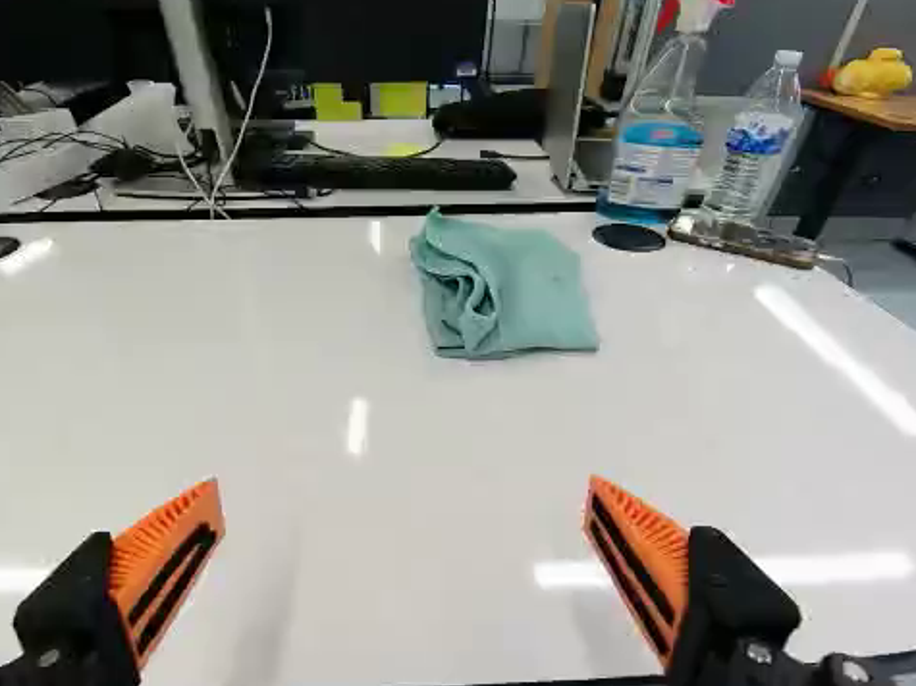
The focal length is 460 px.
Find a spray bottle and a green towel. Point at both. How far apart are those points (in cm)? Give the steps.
Spray bottle: at (658, 99), depth ≈ 56.5 cm
Green towel: at (500, 286), depth ≈ 44.2 cm
Gap across the image ≈ 34.4 cm
Depth gap = 56.5 − 44.2 = 12.3 cm
Total distance = √(gap across the image² + depth gap²) = √(34.4² + 12.3²) = 36.5 cm
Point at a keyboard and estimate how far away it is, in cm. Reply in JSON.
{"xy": [351, 170], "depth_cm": 71.8}
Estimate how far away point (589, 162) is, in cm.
77.0
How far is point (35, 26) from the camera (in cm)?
54.3
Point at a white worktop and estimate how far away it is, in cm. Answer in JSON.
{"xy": [245, 432], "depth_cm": 32.7}
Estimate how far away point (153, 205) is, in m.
0.69
